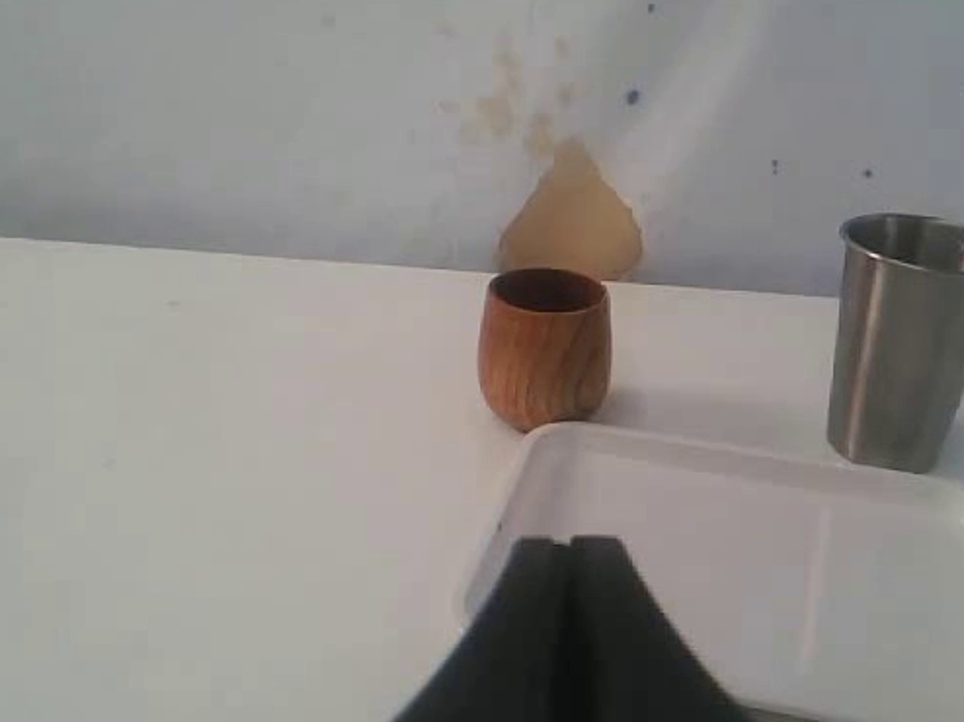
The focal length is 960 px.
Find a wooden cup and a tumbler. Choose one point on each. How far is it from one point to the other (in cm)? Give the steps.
Wooden cup: pixel (547, 348), depth ≈ 48.9 cm
Tumbler: pixel (916, 340), depth ≈ 45.2 cm
Offset in the image plane ≈ 17.3 cm
Depth offset = 48.9 - 45.2 = 3.7 cm
Total distance = √(offset in the image plane² + depth offset²) = √(17.3² + 3.7²) = 17.7 cm
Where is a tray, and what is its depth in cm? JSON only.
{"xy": [789, 691], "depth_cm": 35.9}
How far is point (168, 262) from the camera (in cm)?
73.2
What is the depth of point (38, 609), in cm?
38.9
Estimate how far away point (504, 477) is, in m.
0.492
